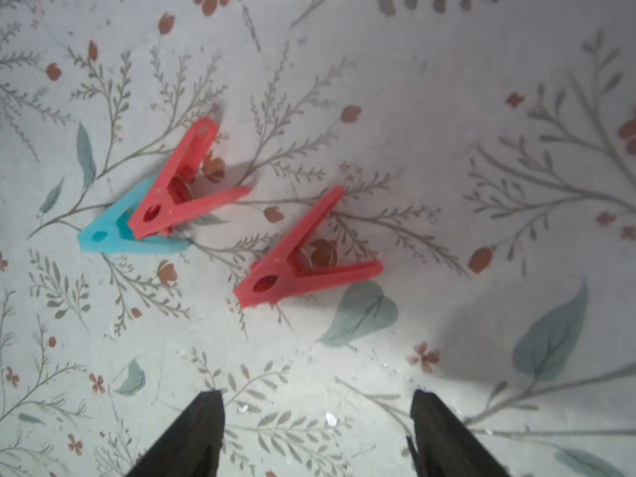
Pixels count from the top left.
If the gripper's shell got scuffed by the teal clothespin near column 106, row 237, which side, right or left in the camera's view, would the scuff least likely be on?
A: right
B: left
A: right
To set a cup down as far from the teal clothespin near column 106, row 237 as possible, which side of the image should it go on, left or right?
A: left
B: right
B: right
